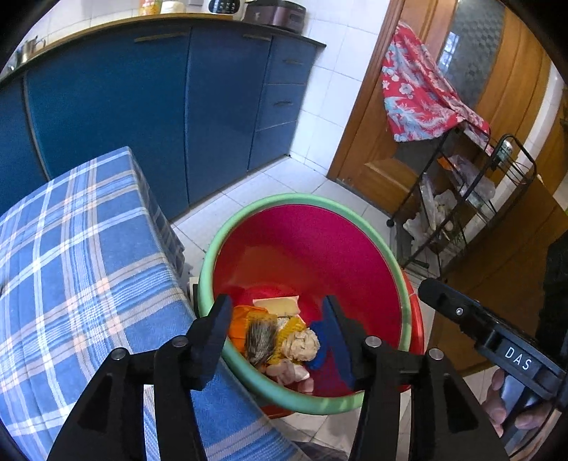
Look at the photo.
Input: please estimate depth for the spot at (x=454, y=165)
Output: 0.620 metres.
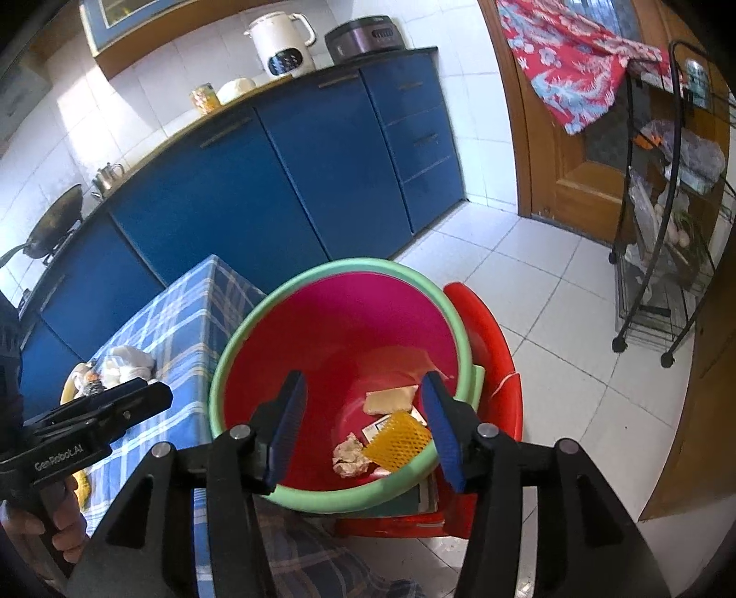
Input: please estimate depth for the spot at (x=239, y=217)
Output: 0.696 metres.
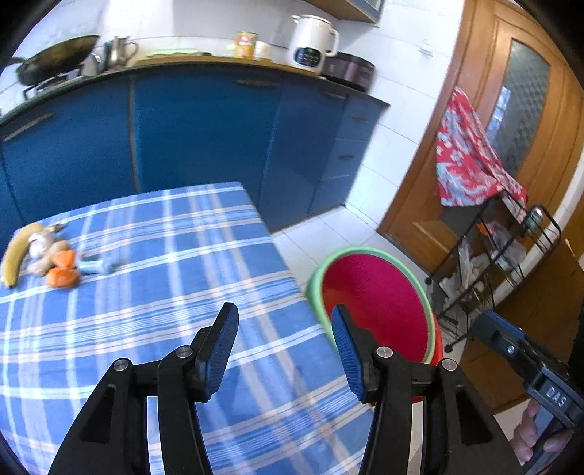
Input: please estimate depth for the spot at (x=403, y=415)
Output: 0.044 metres.
